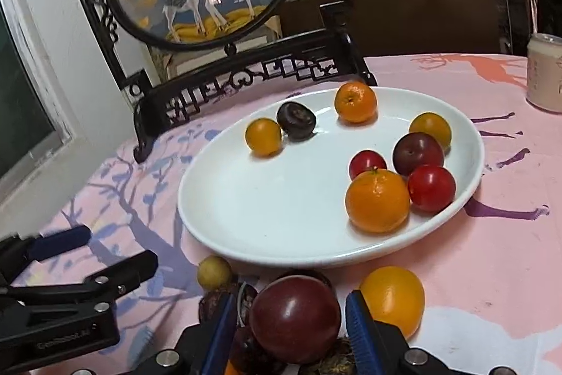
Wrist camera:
Question: The white plate at (276, 209) doesn't move. Which way, right or left, does the pink patterned cloth at (529, 279) need to travel in the image to reach it?
Answer: left

Question: If the brown round fruit at (296, 318) stays put, which way does the pink patterned cloth at (529, 279) go to reach it, right or left?
Answer: left

Question: From the camera's point of view, does the brown round fruit at (296, 318) need to move closer or farther to get to the white plate at (276, 209)?
Answer: farther

Question: Fingers open to 5 centimeters. Is the brown round fruit at (296, 318) too wide for them?
Answer: no

Question: If the pink patterned cloth at (529, 279) is the reference, is the white plate at (276, 209) farther from the camera or closer?
Answer: farther

